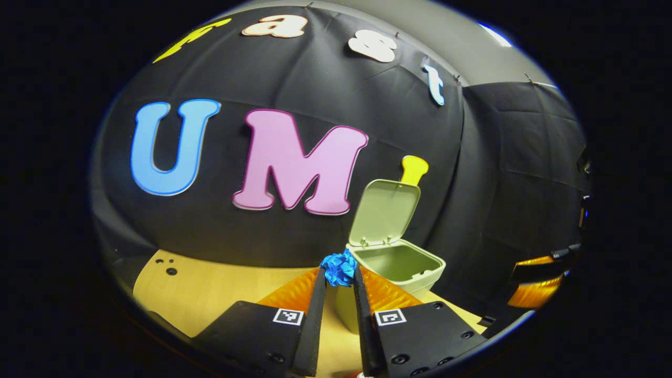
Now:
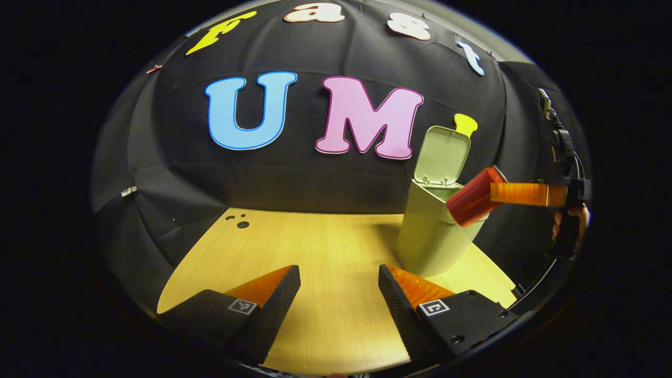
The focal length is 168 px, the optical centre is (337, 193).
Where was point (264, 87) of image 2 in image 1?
[183, 119]
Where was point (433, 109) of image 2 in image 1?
[378, 151]
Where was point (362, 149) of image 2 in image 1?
[288, 205]
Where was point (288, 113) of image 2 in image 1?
[204, 155]
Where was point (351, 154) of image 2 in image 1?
[275, 210]
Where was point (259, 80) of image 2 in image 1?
[181, 108]
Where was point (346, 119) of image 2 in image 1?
[270, 168]
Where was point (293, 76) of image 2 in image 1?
[215, 107]
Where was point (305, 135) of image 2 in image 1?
[224, 184]
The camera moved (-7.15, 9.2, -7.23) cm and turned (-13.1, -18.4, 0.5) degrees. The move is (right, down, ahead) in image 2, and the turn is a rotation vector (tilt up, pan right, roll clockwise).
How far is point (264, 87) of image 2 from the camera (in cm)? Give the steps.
Match in image 1: (183, 119)
Lens distortion: too large to triangulate
Estimated depth: about 37.6 cm
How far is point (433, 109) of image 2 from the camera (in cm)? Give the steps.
Match in image 1: (378, 151)
Lens distortion: too large to triangulate
Estimated depth: about 46.6 cm
